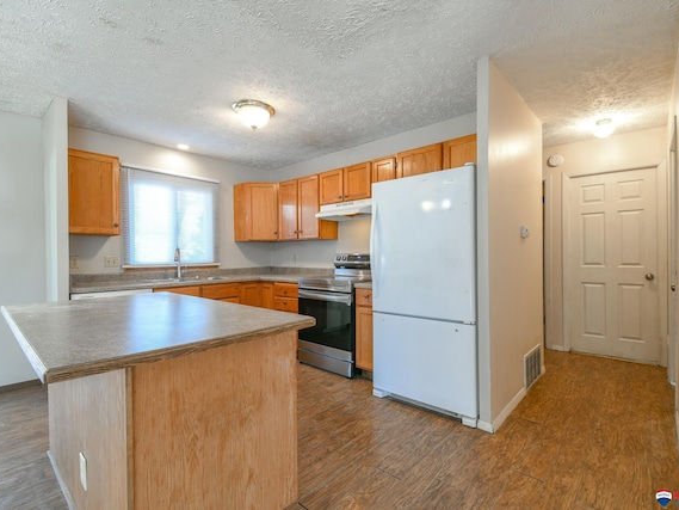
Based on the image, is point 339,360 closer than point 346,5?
No

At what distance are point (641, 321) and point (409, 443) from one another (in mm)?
3101

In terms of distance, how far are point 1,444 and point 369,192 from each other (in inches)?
134

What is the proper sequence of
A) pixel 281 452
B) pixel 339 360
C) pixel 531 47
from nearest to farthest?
pixel 281 452
pixel 531 47
pixel 339 360

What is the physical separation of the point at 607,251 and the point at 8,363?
6045 millimetres

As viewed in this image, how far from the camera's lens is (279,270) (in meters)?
5.06

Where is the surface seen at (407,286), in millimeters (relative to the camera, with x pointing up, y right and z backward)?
(-241, 531, -2562)

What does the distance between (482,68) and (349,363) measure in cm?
265

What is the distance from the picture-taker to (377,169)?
11.6 feet

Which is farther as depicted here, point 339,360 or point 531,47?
point 339,360

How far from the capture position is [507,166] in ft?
7.98

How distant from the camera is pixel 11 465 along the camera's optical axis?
1933 mm

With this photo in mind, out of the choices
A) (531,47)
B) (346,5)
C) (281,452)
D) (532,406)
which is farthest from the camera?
(532,406)

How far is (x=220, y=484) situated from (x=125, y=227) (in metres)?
3.29

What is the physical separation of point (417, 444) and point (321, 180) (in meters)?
2.98

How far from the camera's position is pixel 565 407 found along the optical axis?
2459 mm

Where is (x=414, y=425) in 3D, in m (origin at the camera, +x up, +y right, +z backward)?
(-1.18, 0.52, -2.28)

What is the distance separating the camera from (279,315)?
1.48 m

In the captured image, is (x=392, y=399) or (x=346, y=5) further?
(x=392, y=399)

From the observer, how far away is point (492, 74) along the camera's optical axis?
2217mm

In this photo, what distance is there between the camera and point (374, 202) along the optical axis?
2.77m

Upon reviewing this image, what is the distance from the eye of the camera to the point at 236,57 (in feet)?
7.13

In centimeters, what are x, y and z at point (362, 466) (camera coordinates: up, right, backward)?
(-118, 13, -185)
